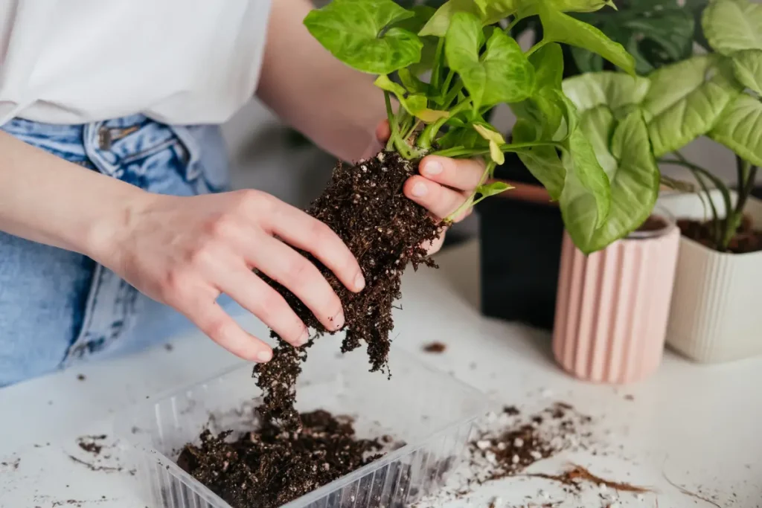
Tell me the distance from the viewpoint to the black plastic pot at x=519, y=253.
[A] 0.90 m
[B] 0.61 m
[A]
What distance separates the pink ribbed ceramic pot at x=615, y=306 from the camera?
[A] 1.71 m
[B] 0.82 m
[B]
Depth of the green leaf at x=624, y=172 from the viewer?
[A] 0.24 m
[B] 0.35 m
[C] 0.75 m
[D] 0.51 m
[C]
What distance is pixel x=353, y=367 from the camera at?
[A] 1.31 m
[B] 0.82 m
[B]
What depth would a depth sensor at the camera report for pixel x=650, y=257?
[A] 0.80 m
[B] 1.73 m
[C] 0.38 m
[A]
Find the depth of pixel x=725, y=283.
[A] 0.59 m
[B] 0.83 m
[B]
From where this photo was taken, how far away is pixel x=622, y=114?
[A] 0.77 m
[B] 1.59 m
[A]
